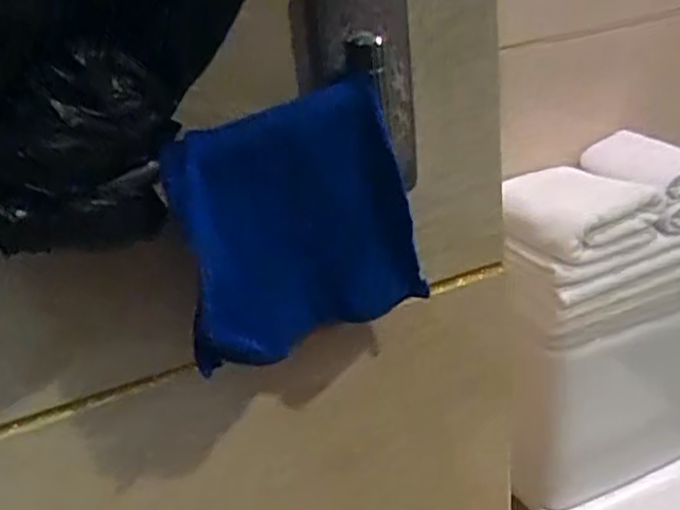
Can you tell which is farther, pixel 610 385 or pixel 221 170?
pixel 610 385

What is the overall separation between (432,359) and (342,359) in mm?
78

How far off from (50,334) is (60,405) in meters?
0.044

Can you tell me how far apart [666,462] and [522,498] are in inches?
11.61

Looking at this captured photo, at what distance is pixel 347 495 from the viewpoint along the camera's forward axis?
0.489 meters

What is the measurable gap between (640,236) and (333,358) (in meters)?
0.784

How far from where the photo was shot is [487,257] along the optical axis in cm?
45.0

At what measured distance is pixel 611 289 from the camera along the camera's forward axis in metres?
1.062

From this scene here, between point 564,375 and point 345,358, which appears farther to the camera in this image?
point 564,375

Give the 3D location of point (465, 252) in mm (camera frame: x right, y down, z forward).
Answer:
(78, -2, 442)

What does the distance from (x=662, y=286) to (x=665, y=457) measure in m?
0.406

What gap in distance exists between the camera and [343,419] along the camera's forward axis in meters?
0.452

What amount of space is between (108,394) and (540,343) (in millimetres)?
815

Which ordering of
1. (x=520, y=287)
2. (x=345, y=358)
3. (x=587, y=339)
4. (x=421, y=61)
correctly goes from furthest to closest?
(x=587, y=339) → (x=520, y=287) → (x=345, y=358) → (x=421, y=61)

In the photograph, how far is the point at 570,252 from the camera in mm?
1008

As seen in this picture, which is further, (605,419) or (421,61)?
(605,419)

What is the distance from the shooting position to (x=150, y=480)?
41.0 cm

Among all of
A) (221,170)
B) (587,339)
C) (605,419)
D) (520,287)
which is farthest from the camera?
(605,419)

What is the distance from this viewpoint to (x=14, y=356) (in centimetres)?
34.5

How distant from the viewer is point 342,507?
0.492m

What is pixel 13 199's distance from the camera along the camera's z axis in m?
0.266

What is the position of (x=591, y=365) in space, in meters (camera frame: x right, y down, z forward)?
(0.401, 0.177, 1.127)

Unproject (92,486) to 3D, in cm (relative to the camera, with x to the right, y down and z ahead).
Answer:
(-13.9, 13.0, 39.7)
